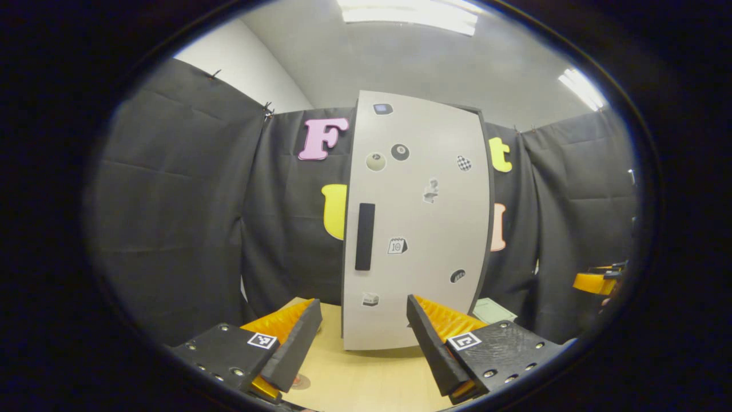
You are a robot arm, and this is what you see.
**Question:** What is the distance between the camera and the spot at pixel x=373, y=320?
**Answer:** Around 426 millimetres.

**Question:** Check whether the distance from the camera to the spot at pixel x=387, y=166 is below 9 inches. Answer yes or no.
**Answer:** no

